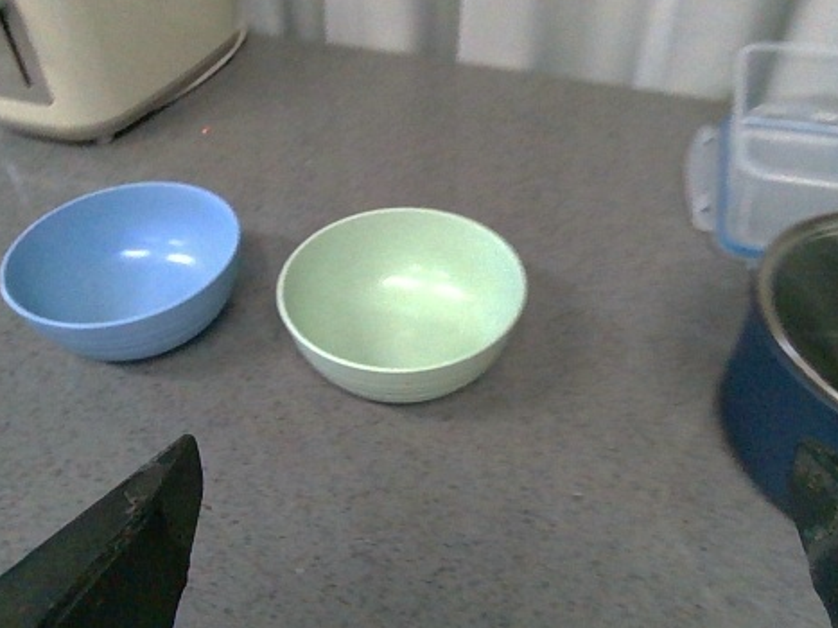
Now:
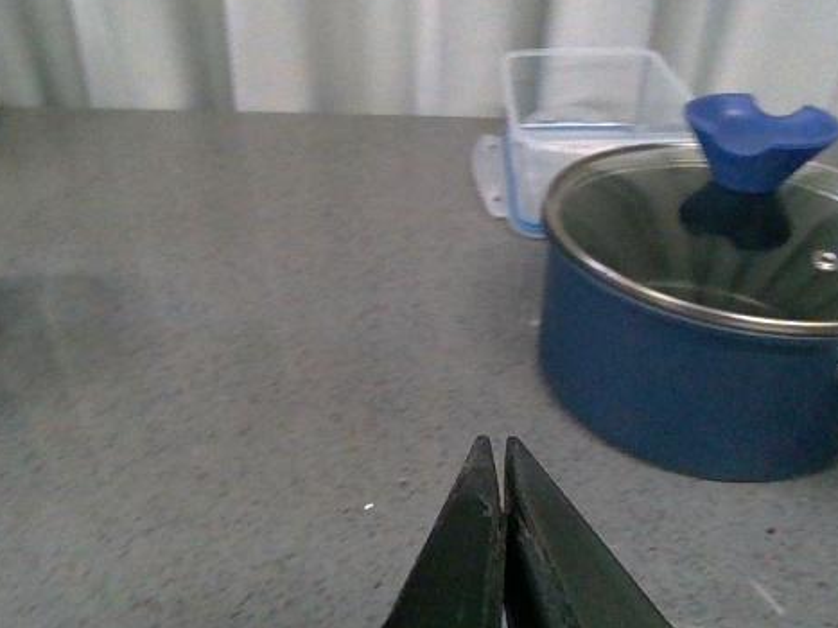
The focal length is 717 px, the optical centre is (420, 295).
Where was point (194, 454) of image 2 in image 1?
[405, 431]
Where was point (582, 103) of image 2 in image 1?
[817, 98]
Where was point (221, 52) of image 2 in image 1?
[452, 1]
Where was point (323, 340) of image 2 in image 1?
[521, 338]
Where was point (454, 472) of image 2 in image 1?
[625, 496]
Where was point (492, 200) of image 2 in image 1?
[701, 210]
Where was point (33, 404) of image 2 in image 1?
[278, 356]
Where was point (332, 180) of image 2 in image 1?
[544, 158]
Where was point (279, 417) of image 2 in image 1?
[476, 409]
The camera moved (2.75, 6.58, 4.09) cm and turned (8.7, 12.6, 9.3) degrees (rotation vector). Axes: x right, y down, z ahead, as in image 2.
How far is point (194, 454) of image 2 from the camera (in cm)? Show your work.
Match in image 1: (405, 431)
Lens distortion: small
With the camera's turn undone = (405, 431) rotated by (-8.7, -12.6, -9.3) degrees = (274, 567)
Shift in y = 567 - 454 = 113 px
Pixels from centre = 567 - 295 = 272 px
Depth = (focal length * move down - pixels from centre * move ahead) / shift = (717 * 6.58 - 272 * 4.09) / 113 = (4717.86 - 1112.48) / 113 = 3605.38 / 113 = 31.9 cm
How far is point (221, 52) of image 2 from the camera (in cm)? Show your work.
Match in image 1: (452, 1)
Lens distortion: small
With the camera's turn undone = (452, 1) rotated by (-8.7, -12.6, -9.3) degrees = (257, 128)
Shift in y = 128 - 52 = 76 px
Pixels from centre = 128 - 295 = -167 px
Depth = (focal length * move down - pixels from centre * move ahead) / shift = (717 * 6.58 - (-167) * 4.09) / 76 = (4717.86 - (-683.03)) / 76 = 5400.89 / 76 = 71.1 cm
